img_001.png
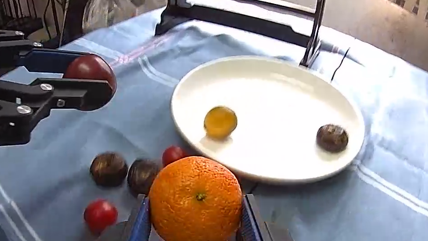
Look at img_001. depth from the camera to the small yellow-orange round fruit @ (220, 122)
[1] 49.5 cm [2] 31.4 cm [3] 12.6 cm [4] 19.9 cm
2
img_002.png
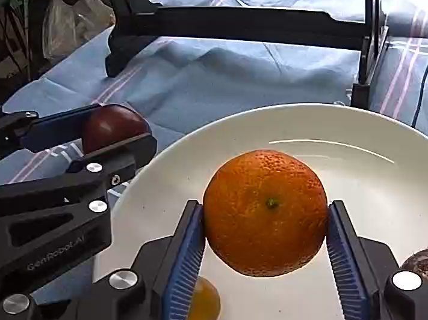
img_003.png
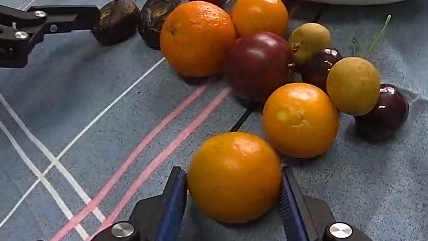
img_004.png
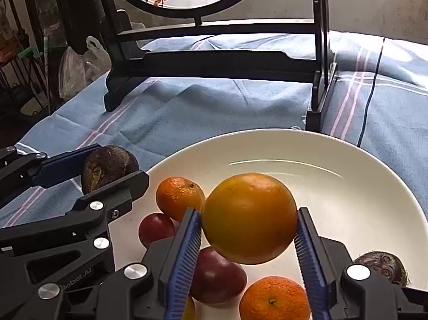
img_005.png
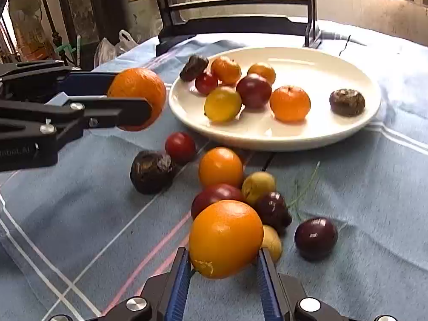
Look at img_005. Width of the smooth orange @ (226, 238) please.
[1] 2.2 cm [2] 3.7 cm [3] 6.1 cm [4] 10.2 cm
2
